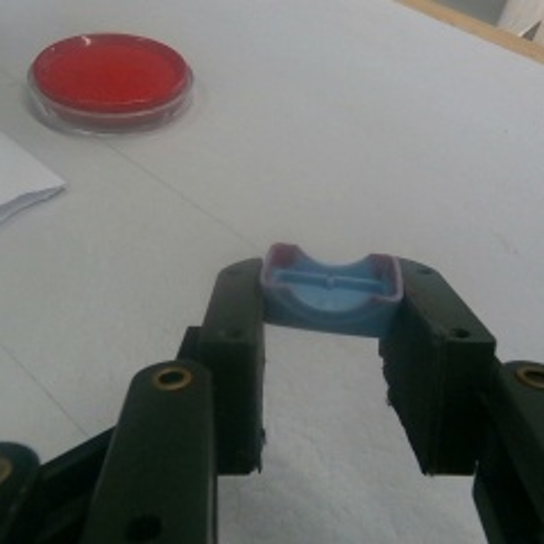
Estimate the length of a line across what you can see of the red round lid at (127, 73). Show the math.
Actual size ≈ 7.4 cm
Edges: (32, 73), (189, 73)
Apparent size = 189 - 32 = 157 px
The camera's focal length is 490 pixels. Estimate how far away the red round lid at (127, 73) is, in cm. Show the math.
Depth = focal length × actual size / apparent size = 490 × 7.4 / 157 = 23.1 cm
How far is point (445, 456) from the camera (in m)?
0.07
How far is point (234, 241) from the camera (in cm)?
19.9
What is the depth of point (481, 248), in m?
0.22
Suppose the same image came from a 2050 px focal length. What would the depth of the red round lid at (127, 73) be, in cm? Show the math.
Depth = focal length × actual size / apparent size = 2050 × 7.4 / 157 = 96.6 cm
